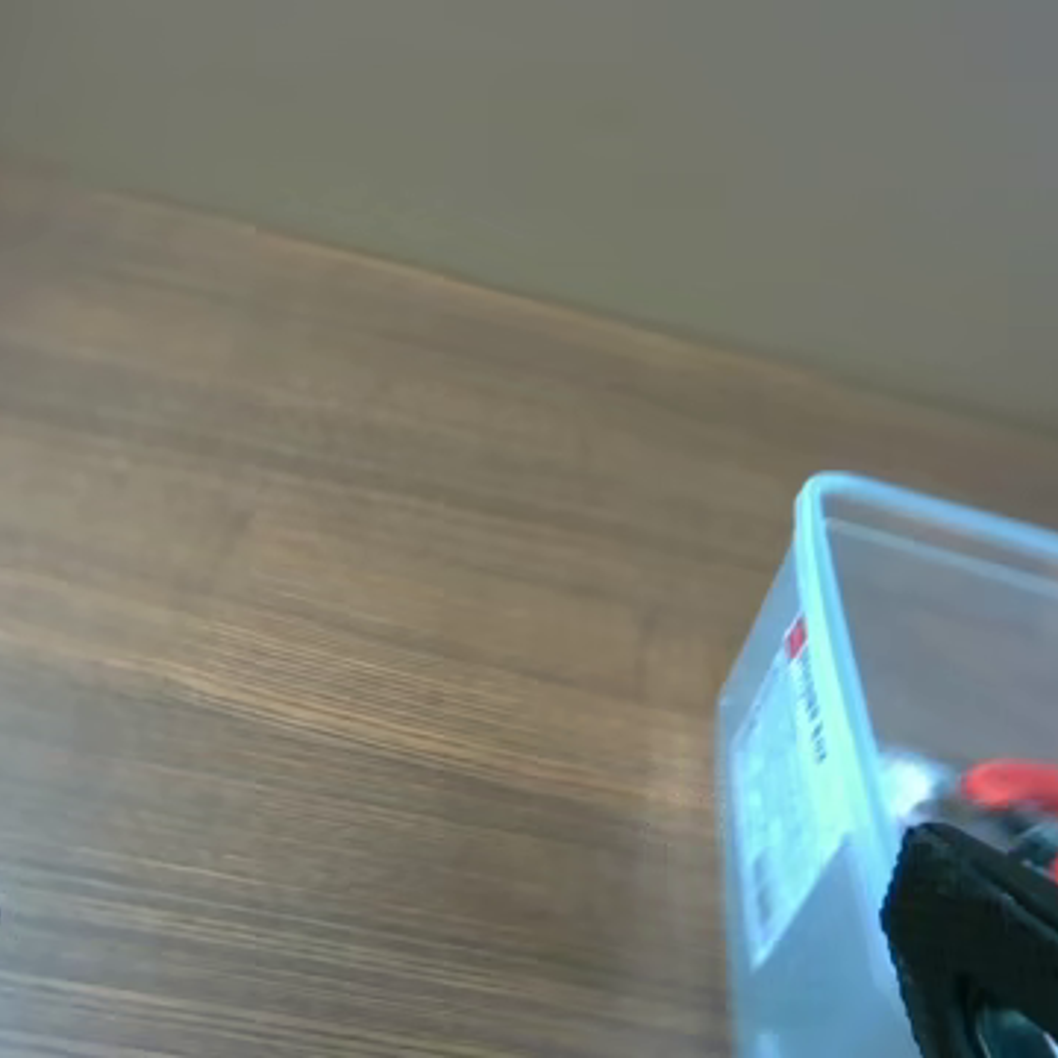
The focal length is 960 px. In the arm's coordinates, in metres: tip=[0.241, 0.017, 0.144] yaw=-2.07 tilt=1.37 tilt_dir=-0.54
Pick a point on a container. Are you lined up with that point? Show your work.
Container: pixel (968, 636)
Spot straight below the gripper: below the picture
Offset right in the picture ≈ 0.203 m
Offset up in the picture ≈ 0.178 m
Picture right, in the arm's axes = (cos(yaw), sin(yaw)) = (cos(-2.07), sin(-2.07)) = (-0.479, -0.878)
Picture up, in the arm's axes = (-sin(yaw), cos(yaw)) = (0.878, -0.479)
Move = offset right × picture right + offset up × picture up = 0.203 × (-0.479, -0.878) + 0.178 × (0.878, -0.479) = (0.059, -0.263) m
Target = tip + move = (0.241, 0.017) + (0.059, -0.263) = (0.300, -0.246) m
Length of the move = √(0.059² + (-0.263)²) = 0.270 m
Lined up (within 0.02 m)? 0.270 ≥ 0.02, so no
